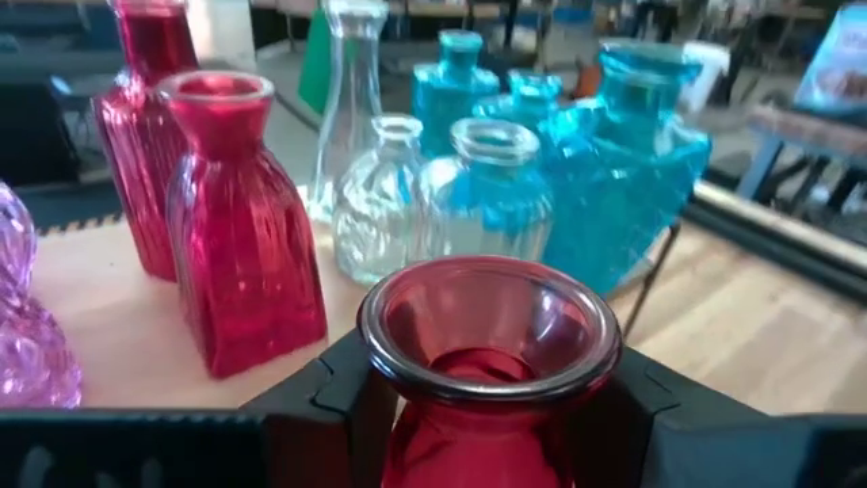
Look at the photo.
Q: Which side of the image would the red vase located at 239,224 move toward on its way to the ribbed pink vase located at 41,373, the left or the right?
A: Left.
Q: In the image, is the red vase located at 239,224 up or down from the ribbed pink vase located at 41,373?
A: Up.
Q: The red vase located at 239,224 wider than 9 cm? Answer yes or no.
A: No.
